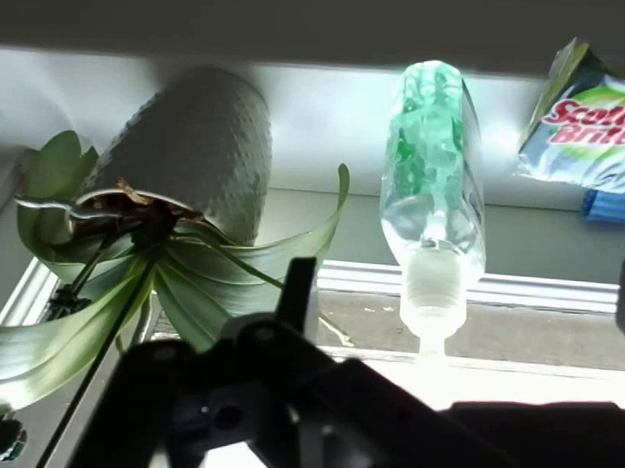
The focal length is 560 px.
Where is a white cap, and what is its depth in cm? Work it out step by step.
Location: (433, 279)
Opposite edges: (432, 249), (432, 356)
Size in pixels = 356 - 249 = 107 px
True size: about 4.2 cm
Distance from the camera = focal length * true size / size in pixels = 560 * 4.2 / 107 = 22.0 cm
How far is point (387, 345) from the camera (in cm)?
42.1
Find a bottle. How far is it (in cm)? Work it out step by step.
Location: (430, 182)
Opposite edges: (380, 212), (481, 207)
Size in pixels = sqrt((481 - 380)^2 + (212 - 207)^2) = 101 px
True size: about 4.3 cm
Distance from the camera = focal length * true size / size in pixels = 560 * 4.3 / 101 = 23.8 cm
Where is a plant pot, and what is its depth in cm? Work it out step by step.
Location: (189, 153)
Opposite edges: (123, 130), (269, 166)
Size in pixels = sqrt((269 - 123)^2 + (166 - 130)^2) = 150 px
True size: about 7.2 cm
Distance from the camera = focal length * true size / size in pixels = 560 * 7.2 / 150 = 26.9 cm
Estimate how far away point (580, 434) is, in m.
0.089
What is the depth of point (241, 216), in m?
0.259
